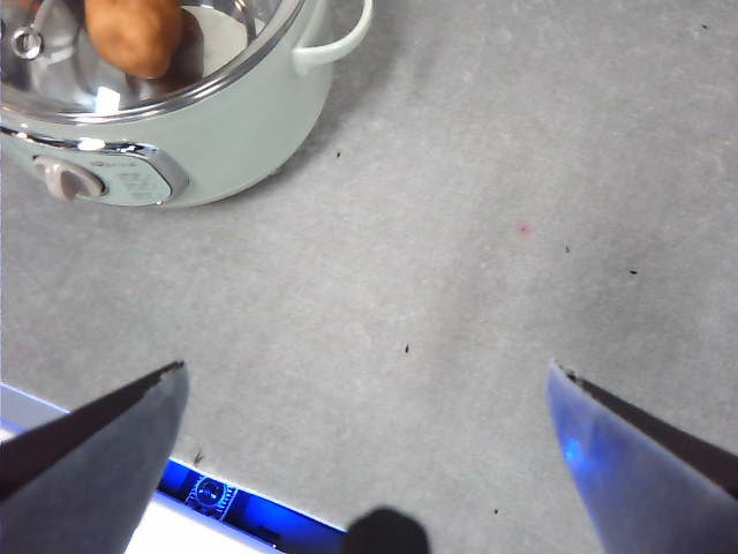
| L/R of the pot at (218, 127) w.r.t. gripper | left |
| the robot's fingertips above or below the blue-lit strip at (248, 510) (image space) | above |
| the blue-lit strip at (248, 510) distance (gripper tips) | 8.2 cm |
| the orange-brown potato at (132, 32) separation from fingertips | 29.7 cm |
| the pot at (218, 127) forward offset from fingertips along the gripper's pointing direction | 20.4 cm |
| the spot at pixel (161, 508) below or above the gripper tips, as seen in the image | below |
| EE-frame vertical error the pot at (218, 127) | 4.2 cm up |
